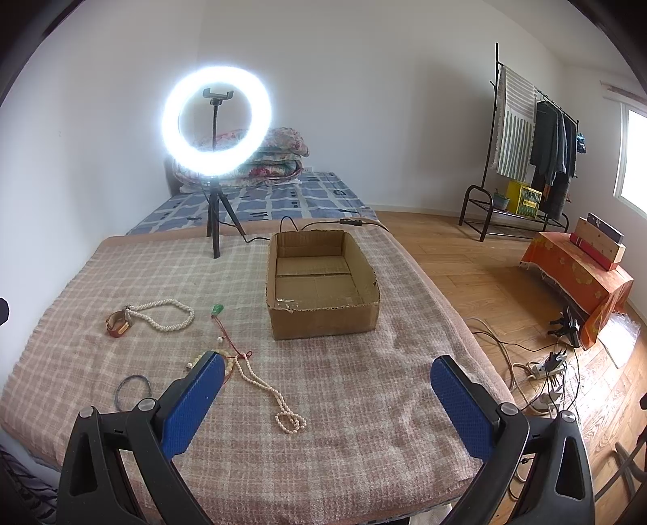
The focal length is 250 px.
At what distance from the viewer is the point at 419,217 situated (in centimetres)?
193.0

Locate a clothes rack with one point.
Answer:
(538, 161)

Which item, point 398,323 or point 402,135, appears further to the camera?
point 402,135

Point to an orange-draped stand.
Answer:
[578, 278]

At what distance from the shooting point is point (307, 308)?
0.423 m

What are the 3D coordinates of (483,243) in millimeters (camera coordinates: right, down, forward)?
(1191, -283, 1598)

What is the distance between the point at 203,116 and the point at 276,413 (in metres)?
1.858

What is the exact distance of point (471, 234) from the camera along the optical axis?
1723mm

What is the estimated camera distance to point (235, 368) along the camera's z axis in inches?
12.64

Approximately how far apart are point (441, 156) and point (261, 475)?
2.251m

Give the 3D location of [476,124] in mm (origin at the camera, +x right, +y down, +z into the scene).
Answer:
(1336, -1389, 1571)

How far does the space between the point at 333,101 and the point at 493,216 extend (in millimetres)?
1786

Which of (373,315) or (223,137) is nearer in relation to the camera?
(373,315)

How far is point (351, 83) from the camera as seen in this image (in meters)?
1.365

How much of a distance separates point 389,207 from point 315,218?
1372mm

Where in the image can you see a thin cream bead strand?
(266,387)

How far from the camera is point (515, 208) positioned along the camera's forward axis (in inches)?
62.98

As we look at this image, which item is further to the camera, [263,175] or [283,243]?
[263,175]

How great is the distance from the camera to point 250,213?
88.8 cm

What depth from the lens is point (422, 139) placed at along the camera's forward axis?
5.445 feet
